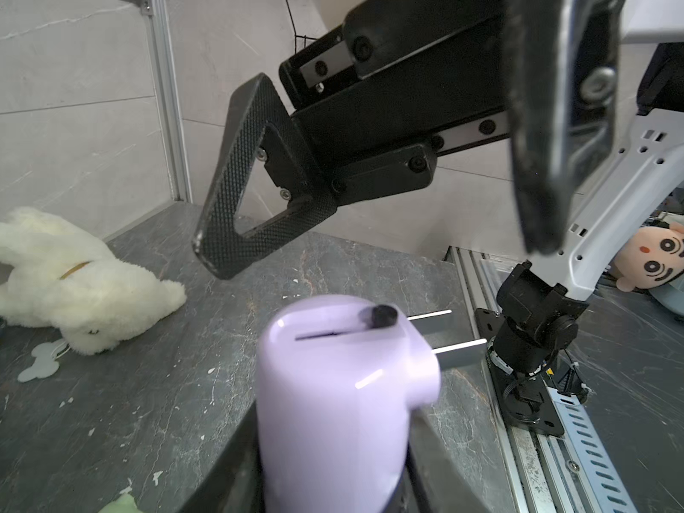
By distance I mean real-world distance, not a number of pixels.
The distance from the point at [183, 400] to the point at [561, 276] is 0.47 metres.
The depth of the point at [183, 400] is 0.34 metres.
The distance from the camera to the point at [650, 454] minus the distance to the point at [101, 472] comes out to 0.10 metres.
